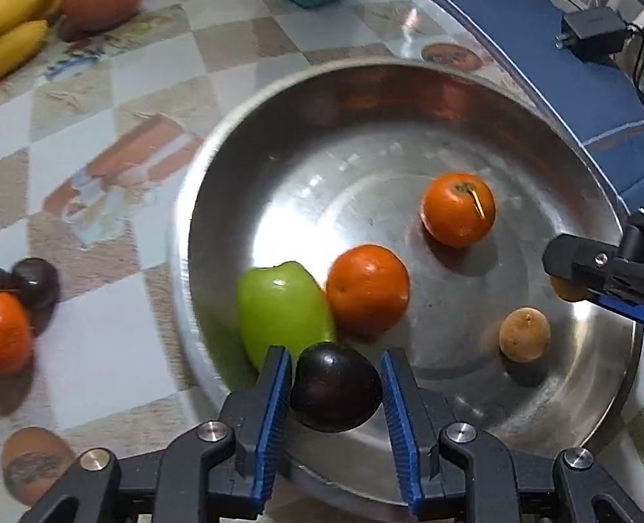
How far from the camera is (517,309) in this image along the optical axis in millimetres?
169

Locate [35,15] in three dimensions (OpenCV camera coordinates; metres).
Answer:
(-0.251, -0.212, 0.224)

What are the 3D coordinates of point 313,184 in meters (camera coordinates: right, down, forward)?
(-0.004, -0.040, 0.204)

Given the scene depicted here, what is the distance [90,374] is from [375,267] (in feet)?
0.450

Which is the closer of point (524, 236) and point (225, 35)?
point (524, 236)

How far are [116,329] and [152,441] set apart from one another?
2.13 inches

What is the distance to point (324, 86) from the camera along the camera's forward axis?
200mm

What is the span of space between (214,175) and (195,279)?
0.164ft

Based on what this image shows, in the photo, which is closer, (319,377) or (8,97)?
(319,377)

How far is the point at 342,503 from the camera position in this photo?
0.116 metres

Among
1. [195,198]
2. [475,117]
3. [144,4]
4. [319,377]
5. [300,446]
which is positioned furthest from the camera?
[144,4]

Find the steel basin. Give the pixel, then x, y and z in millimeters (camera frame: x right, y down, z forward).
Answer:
[222,161], at (-46, -46, 173)

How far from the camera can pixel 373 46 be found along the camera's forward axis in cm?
25.9

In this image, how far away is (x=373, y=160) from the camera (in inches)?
8.41

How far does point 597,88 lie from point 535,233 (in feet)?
0.713

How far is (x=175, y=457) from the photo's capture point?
0.068m

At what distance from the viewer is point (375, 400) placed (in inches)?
4.46

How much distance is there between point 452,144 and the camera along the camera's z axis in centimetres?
22.3
